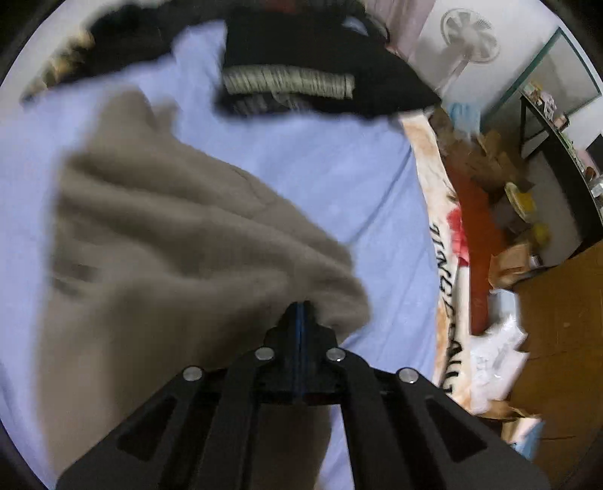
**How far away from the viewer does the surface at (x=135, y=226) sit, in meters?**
0.104 m

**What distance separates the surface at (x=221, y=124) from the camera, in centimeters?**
23.4 cm

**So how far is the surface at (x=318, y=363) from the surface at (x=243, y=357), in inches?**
1.1 in

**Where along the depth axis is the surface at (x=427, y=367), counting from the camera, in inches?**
6.6 in

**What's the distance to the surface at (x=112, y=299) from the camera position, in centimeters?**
8.6 cm

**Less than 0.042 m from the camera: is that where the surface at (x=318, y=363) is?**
no

